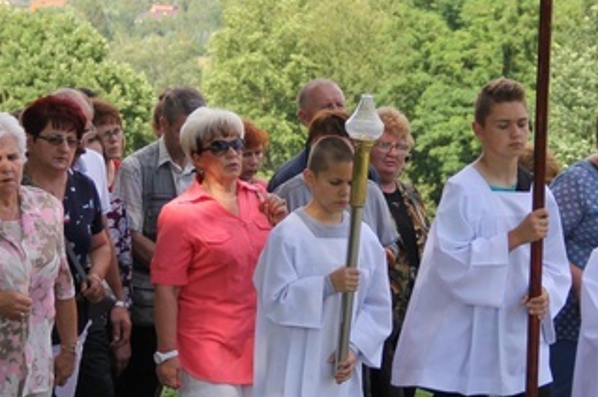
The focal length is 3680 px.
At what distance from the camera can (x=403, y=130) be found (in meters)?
17.2

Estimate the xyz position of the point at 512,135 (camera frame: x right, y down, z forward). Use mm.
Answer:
(849, -250, 14628)

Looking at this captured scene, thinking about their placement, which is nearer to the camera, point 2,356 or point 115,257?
point 2,356

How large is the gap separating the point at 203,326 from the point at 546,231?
1654mm

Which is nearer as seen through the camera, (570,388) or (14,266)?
(14,266)

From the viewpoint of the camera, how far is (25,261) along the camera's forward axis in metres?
13.9

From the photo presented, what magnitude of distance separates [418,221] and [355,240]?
355 cm

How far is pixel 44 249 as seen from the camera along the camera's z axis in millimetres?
14023

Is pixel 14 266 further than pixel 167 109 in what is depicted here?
No

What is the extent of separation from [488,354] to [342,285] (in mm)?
791

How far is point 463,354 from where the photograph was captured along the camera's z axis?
14.6 m

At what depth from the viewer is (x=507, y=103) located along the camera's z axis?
48.0 feet

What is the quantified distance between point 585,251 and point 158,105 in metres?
2.43

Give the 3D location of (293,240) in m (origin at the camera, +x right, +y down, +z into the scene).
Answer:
(-0.02, 0.16, 14.35)

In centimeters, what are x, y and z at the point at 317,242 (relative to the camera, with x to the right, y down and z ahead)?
(7, 17, 1439)

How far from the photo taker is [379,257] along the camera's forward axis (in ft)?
47.8

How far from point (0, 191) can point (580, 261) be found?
156 inches

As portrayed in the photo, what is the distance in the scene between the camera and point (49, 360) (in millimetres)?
14020

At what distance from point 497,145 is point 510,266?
19.2 inches

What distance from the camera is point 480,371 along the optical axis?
14.5 metres

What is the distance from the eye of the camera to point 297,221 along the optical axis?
14429mm
